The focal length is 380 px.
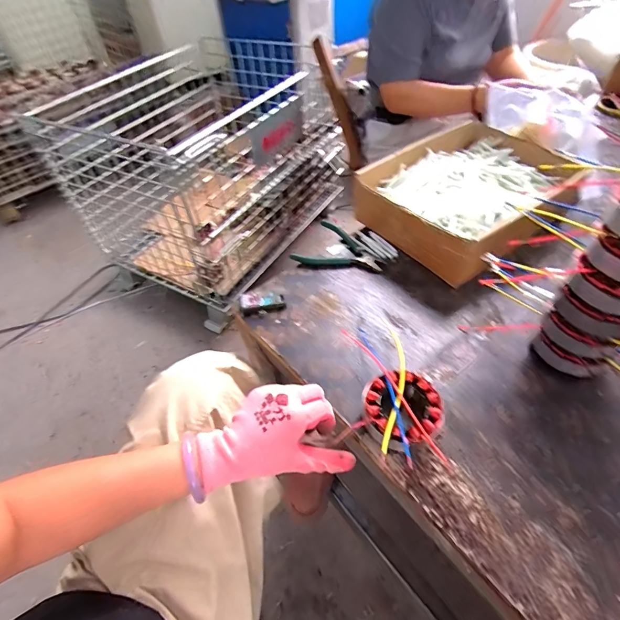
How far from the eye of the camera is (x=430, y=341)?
0.519 metres

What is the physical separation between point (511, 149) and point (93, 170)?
3.972 ft

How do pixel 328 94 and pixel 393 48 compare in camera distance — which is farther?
pixel 328 94

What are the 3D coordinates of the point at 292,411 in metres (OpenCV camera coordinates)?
(-0.017, 0.100, 0.374)

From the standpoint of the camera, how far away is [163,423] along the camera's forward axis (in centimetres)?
42.7

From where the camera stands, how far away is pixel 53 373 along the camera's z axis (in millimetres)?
1237

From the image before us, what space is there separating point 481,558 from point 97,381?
1188 millimetres

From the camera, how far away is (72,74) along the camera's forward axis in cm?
204.7

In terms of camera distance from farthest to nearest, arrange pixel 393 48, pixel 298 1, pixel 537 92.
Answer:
pixel 298 1, pixel 393 48, pixel 537 92

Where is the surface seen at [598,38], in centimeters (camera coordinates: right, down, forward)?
(89.1, -83.9, 117.7)

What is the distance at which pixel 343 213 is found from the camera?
1651mm

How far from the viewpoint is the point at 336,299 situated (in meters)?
0.572

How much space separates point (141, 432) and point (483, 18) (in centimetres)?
111.1

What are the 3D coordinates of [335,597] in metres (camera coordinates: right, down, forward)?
(0.053, 0.590, 0.783)

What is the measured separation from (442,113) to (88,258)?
1.287m

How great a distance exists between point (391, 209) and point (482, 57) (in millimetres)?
688

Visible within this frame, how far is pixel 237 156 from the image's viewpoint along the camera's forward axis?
3.243 feet

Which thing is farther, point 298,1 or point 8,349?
point 298,1

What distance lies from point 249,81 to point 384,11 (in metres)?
0.677

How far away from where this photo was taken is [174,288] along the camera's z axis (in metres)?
1.239

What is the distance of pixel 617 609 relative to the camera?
32.2 cm

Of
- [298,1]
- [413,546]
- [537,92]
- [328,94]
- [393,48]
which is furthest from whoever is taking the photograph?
[298,1]

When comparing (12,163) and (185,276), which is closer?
(185,276)
